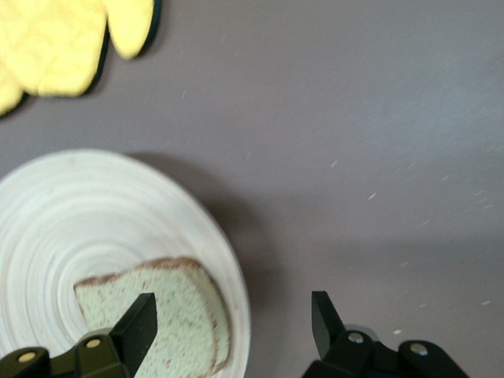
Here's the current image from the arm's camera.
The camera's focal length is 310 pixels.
Input: For someone being photographed and looking back at this camera, is the plate at column 87, row 213 on their left or right?
Output: right
Input: One statement says the plate at column 87, row 213 is right of the image centre; another says it is left. Which should be accepted, the second or the first?
Output: the second
